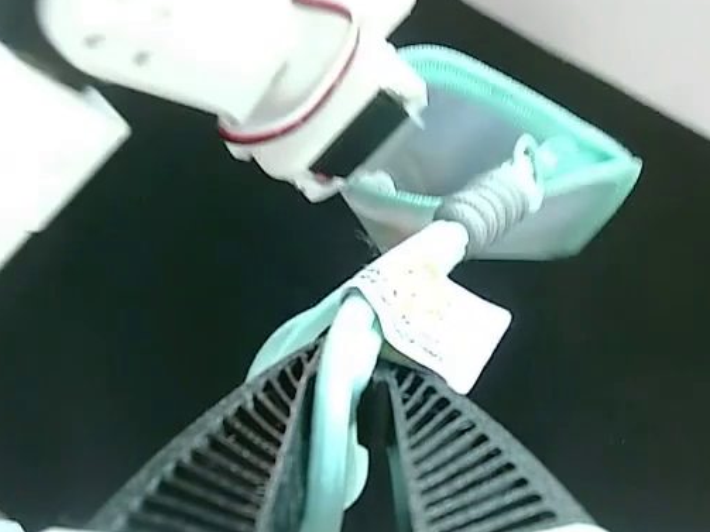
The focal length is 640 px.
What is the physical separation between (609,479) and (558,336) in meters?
0.09

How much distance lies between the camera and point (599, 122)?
20.13 inches

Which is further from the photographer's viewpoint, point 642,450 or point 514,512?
point 642,450

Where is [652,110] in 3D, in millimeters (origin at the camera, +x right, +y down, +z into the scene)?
(243, -127, 514)

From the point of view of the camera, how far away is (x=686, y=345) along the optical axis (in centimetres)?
42.1

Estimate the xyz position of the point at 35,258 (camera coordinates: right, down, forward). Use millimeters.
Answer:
(-222, -5, 454)

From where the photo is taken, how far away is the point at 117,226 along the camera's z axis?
0.47m

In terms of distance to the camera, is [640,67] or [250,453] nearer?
[250,453]

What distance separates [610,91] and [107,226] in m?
0.41

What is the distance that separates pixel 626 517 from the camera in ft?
1.21

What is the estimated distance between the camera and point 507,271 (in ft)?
1.47

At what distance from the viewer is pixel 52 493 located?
37.7 centimetres

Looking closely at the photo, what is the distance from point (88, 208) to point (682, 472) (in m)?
0.44

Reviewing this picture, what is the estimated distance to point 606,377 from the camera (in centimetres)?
41.1

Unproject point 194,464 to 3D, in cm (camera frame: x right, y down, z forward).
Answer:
(-2.4, 3.0, 9.7)

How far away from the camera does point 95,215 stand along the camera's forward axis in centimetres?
47.3

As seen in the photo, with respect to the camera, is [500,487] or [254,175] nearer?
[500,487]

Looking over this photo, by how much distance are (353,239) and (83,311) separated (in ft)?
0.62

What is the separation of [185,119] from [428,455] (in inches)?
18.45

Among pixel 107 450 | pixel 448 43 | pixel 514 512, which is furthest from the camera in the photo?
pixel 448 43

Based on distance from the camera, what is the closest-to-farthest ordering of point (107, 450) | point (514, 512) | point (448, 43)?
1. point (514, 512)
2. point (107, 450)
3. point (448, 43)

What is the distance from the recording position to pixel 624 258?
452 mm

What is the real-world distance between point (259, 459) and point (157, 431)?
31.8 cm
